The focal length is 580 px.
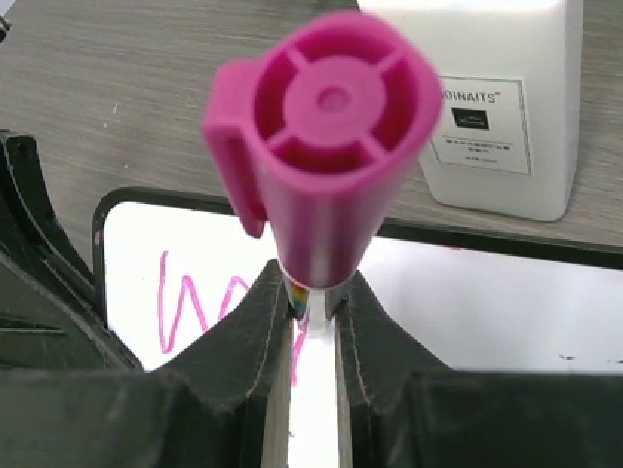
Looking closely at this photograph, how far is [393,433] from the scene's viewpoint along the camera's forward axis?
0.046 meters

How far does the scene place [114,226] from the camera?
0.230m

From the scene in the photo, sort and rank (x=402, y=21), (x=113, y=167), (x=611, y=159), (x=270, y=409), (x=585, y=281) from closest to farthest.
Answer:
(x=270, y=409) < (x=585, y=281) < (x=402, y=21) < (x=611, y=159) < (x=113, y=167)

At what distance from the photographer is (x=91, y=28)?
549mm

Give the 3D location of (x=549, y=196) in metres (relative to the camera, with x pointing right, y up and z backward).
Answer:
(0.118, 0.018, -0.285)

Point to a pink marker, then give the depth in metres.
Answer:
[321, 138], 0.050 metres

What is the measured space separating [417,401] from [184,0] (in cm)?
53.8

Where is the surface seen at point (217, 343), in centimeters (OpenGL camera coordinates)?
(-1.5, -1.7, -9.3)

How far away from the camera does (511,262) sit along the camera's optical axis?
0.166 meters

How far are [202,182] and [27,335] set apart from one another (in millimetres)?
194

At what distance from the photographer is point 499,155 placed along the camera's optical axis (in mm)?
262

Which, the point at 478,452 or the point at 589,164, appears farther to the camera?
the point at 589,164

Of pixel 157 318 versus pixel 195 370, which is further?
pixel 157 318

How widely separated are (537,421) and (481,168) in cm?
25.9

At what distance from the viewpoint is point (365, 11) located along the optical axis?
0.692 ft

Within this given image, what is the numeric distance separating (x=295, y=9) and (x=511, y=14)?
302mm

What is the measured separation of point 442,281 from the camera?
176mm

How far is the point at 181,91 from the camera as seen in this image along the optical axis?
0.463 meters
